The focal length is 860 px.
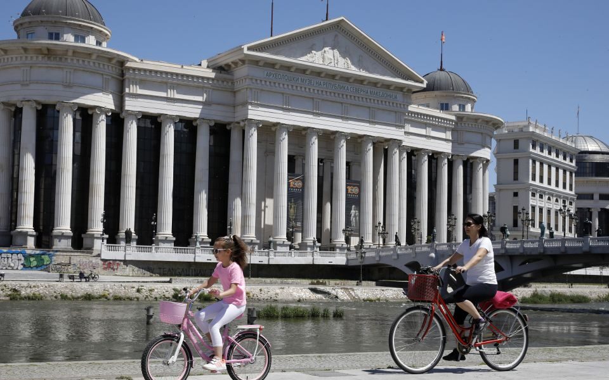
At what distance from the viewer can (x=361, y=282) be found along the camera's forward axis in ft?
247

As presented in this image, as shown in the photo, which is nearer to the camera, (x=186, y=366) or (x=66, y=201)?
(x=186, y=366)

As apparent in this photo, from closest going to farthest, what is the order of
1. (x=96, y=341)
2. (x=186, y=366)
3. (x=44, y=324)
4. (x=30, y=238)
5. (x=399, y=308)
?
1. (x=186, y=366)
2. (x=96, y=341)
3. (x=44, y=324)
4. (x=399, y=308)
5. (x=30, y=238)

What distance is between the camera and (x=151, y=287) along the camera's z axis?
58.6m

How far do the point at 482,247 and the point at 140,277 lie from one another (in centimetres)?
6003

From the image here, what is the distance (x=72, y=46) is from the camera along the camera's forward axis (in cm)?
7675

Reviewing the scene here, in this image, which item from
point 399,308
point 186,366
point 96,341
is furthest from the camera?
point 399,308

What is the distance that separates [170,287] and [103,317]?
15.5 metres

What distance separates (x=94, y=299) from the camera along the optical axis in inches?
2190

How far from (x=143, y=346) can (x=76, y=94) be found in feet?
169

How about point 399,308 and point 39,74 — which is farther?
point 39,74

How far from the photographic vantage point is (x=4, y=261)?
7231 cm

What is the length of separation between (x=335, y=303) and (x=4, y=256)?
29233mm

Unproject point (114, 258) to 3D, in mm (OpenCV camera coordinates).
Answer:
(-16635, 5971, 75375)

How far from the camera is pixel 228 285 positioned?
14.7 meters

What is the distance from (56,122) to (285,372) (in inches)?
2682

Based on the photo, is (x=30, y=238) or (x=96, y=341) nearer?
(x=96, y=341)

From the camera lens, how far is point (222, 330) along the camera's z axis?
48.6 feet

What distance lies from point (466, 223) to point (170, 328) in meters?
22.0

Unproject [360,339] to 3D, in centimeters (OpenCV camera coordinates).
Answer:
(238, 637, 3653)

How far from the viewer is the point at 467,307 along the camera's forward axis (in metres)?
16.3

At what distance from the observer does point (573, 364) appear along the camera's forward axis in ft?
58.3

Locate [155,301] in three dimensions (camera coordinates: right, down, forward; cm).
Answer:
(-1000, 748, 5784)
